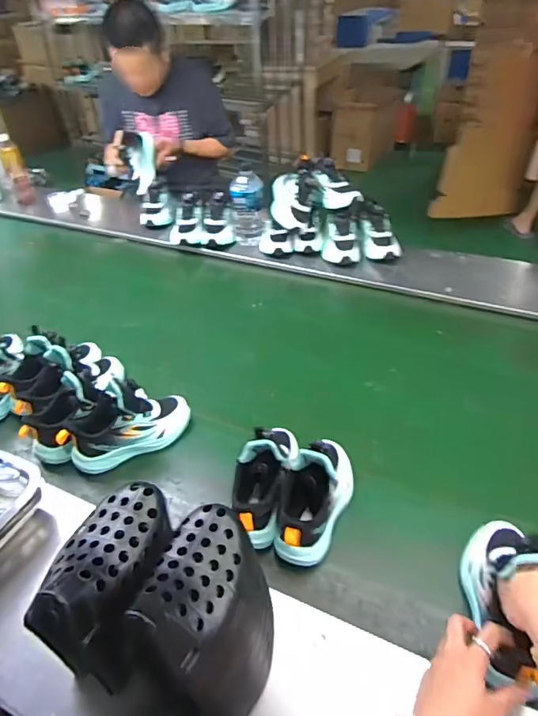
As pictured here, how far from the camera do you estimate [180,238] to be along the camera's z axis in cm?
130.7

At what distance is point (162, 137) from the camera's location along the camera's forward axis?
1.63 meters

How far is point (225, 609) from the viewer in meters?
0.44

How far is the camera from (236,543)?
47.8cm

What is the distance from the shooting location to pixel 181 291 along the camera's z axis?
138.8 centimetres

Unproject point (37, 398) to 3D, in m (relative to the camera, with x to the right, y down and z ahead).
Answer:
(-0.377, 0.066, 0.797)

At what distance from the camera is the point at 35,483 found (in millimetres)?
665

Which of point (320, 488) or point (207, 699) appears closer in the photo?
point (207, 699)

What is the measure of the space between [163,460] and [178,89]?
1.38 meters

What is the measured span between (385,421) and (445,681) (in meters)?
0.45

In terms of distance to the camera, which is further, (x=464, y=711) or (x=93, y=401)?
(x=93, y=401)

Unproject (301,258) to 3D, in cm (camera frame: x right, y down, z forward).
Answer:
(8.3, -25.8, 127.4)

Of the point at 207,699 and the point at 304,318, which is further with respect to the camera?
the point at 304,318

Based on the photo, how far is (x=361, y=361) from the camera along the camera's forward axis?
102.1 cm

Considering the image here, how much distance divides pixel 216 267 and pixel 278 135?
1185 mm

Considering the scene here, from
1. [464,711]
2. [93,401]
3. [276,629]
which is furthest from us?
[93,401]

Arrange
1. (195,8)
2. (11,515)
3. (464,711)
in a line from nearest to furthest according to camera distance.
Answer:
(464,711) → (11,515) → (195,8)

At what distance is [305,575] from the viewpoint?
0.64 meters

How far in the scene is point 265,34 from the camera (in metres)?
1.93

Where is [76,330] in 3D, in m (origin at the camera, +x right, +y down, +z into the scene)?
(-0.425, -0.060, 1.082)

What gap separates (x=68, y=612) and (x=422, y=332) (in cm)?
90.4

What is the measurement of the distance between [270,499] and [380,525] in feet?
0.55

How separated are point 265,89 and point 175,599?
85.25 inches
